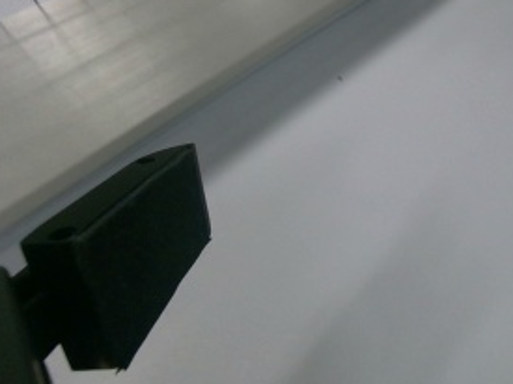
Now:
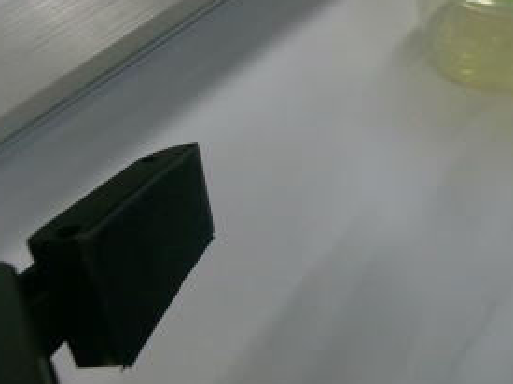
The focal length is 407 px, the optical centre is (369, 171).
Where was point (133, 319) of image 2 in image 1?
on the gripper
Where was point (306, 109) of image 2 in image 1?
[308, 192]
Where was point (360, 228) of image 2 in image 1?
[357, 313]
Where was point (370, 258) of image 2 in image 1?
[366, 344]
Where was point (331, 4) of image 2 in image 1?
[332, 91]
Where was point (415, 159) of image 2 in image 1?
[409, 243]
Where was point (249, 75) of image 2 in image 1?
[254, 158]
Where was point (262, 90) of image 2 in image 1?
[266, 173]
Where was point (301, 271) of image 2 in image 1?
[299, 357]
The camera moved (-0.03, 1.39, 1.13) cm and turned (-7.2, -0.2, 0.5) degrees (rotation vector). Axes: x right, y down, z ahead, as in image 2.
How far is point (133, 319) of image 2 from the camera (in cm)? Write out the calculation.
In image 1: it moves with the camera, so can't triangulate
Depth ≈ 7.1 cm
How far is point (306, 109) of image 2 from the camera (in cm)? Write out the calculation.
In image 1: (308, 192)
Lens distortion: small
Corrected for the turn = (308, 192) rotated by (7.2, 0.2, -0.5) degrees = (309, 141)
Parallax in y = 141 - 109 = 32 px
Pixels from centre = 141 - 171 = -30 px
Depth = (focal length · move down - pixels from centre · move ahead) / parallax = (407 · 1.39 - (-30) · 1.13) / 32 = (565.73 - (-33.9)) / 32 = 599.63 / 32 = 18.7 cm
